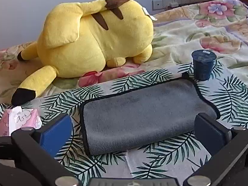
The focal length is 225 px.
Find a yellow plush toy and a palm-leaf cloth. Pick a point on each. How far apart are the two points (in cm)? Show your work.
Yellow plush toy: at (93, 43), depth ≈ 68.2 cm
Palm-leaf cloth: at (231, 96), depth ≈ 53.3 cm
Offset across the image ≈ 40.3 cm
Depth offset = 68.2 - 53.3 = 14.9 cm
Total distance = sqrt(offset across the image^2 + depth offset^2) = sqrt(40.3^2 + 14.9^2) = 43.0 cm
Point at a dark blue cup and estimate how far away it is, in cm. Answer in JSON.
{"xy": [204, 64], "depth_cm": 57.3}
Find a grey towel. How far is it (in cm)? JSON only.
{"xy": [147, 114], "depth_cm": 49.8}
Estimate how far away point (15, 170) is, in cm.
6.1
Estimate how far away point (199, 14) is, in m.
1.016
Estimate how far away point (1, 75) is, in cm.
72.4
